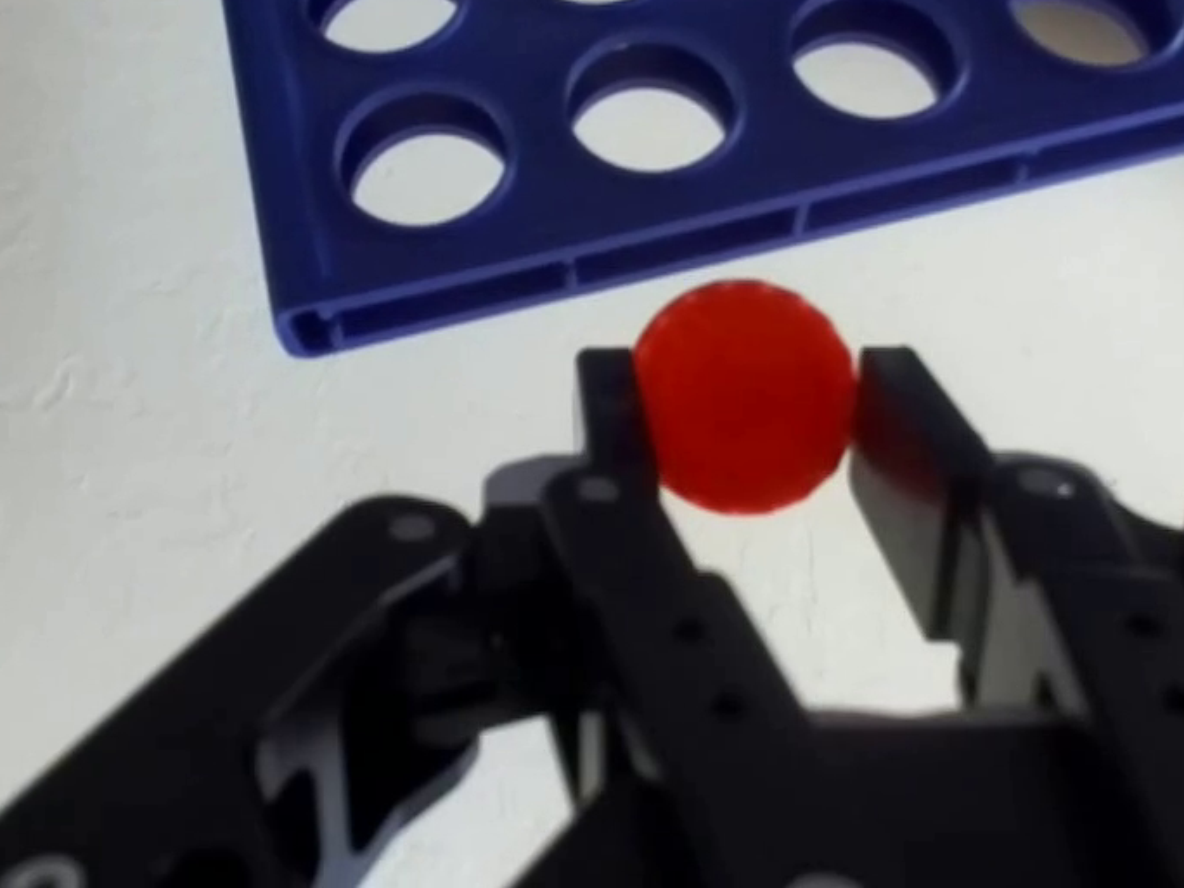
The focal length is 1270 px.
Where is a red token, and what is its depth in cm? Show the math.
Position in the image: (745, 362)
Endpoints: (727, 282), (773, 510)
Span in the image = √((773 − 727)² + (510 − 282)²) = 233 px
Actual span ≈ 2.9 cm
Depth = focal length × actual span / span in the image = 1270 × 2.9 / 233 = 15.8 cm
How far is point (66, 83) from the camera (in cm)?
31.6
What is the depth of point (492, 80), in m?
0.191
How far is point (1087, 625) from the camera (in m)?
0.097
